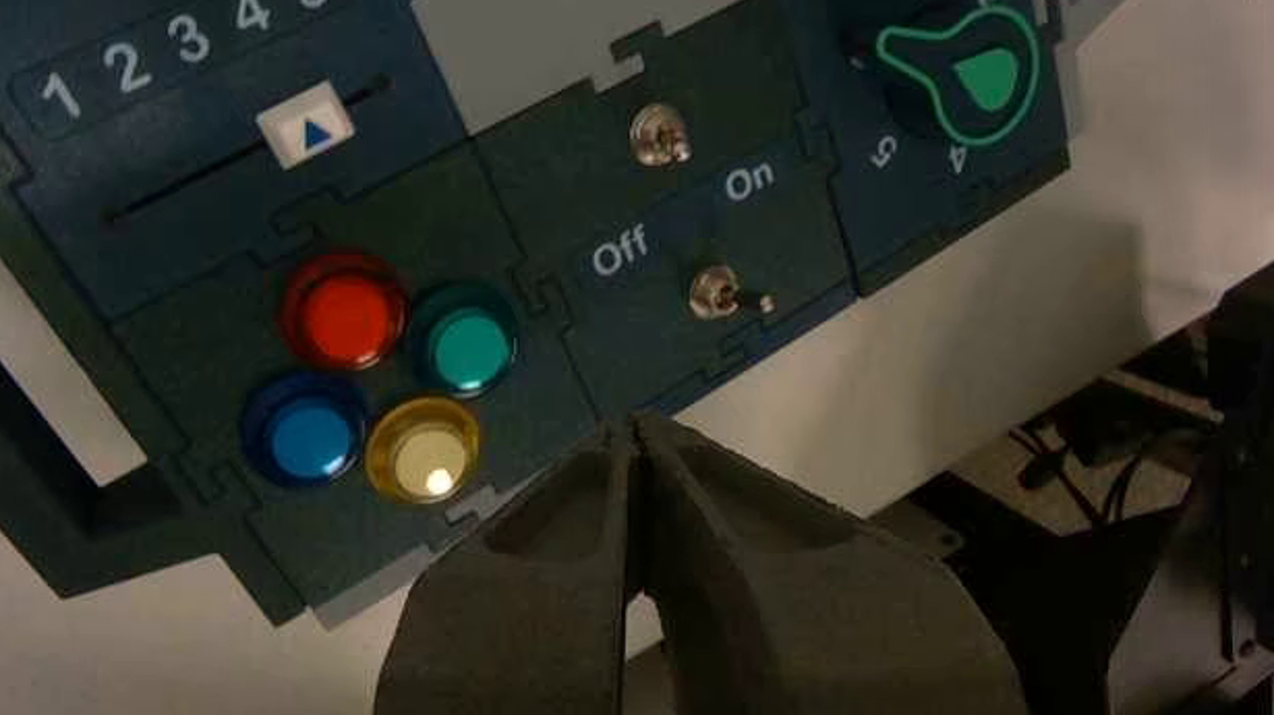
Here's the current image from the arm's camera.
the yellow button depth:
10 inches.
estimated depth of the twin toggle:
10 inches.
